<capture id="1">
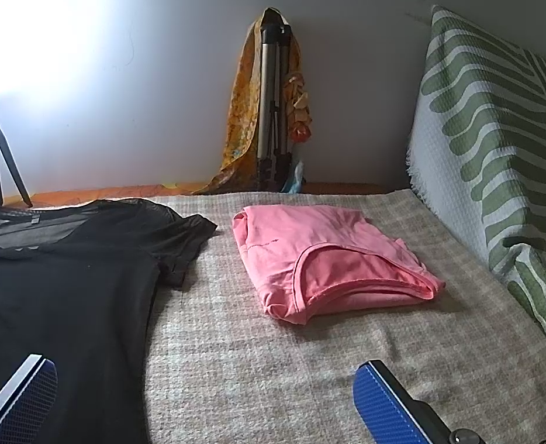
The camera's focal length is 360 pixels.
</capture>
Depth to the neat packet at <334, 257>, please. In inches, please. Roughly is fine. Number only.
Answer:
16
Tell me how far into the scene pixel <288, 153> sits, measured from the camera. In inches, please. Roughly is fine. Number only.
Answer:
25
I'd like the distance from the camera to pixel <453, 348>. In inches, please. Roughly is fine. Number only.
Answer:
13
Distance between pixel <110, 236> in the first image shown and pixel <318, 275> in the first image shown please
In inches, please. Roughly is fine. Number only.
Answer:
10
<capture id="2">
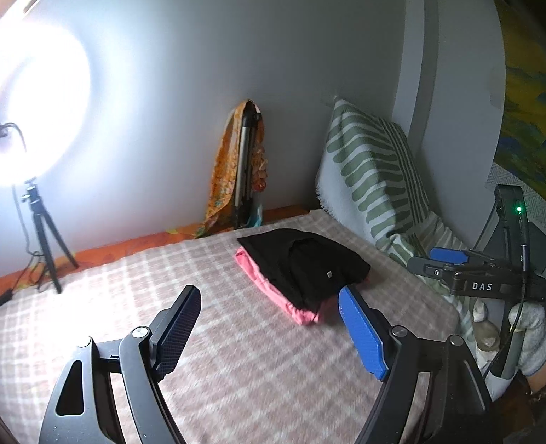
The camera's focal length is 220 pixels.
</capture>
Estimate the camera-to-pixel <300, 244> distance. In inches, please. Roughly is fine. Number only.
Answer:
17
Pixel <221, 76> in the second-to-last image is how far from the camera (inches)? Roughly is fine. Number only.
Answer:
24
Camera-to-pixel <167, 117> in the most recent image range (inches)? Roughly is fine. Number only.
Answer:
14
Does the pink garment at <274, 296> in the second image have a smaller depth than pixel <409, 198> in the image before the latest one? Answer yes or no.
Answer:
Yes
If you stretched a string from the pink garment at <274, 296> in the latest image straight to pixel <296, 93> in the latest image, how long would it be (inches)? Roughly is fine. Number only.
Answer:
19
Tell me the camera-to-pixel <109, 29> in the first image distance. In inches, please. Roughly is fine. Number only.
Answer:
20
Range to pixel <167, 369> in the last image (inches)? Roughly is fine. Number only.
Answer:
2
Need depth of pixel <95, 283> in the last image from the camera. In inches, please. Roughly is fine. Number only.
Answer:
11
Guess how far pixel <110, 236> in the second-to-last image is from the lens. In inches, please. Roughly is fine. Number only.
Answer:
16
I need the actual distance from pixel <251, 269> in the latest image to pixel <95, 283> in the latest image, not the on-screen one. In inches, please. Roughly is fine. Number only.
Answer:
12
